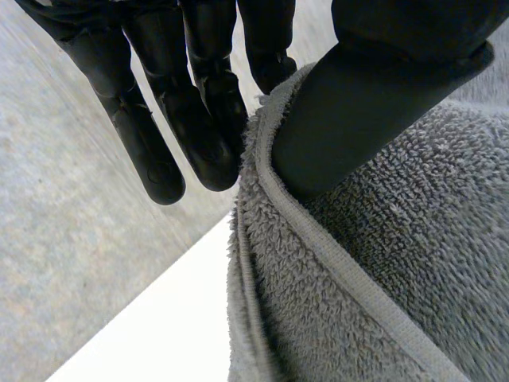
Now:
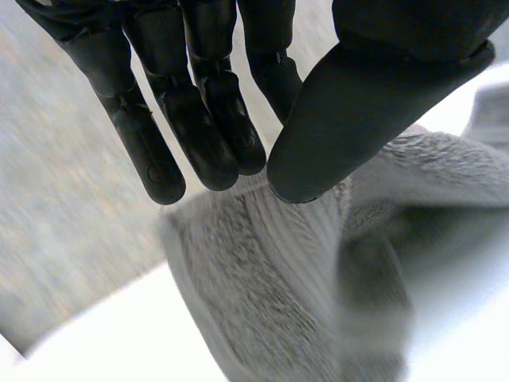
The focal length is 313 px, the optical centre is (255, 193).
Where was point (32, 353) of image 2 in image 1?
out of view
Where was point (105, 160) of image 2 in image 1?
[8, 266]
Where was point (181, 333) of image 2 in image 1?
out of view
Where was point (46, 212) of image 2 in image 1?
out of view
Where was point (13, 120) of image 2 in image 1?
out of view
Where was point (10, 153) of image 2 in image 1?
out of view
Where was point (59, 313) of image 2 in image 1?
out of view
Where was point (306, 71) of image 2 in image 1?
hidden
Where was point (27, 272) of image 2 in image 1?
out of view
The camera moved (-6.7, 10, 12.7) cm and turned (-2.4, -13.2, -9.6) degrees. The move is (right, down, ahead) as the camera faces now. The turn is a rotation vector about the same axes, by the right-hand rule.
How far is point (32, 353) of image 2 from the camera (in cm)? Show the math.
Same point in image 1: out of view, so can't triangulate
Depth ~ 52.5 cm
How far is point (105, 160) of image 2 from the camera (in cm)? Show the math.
Same point in image 1: (8, 266)
Lens distortion: small
Corrected for the turn = (8, 266) rotated by (2.4, 13.2, 9.6) degrees = (103, 213)
Shift in y = 213 - 160 = 53 px
Pixels from centre = 213 - 193 = 20 px
Depth = (focal length * move down - pixels from centre * move ahead) / shift = (313 * 10 - 20 * 12.7) / 53 = (3130 - 254) / 53 = 2876 / 53 = 54.3 cm
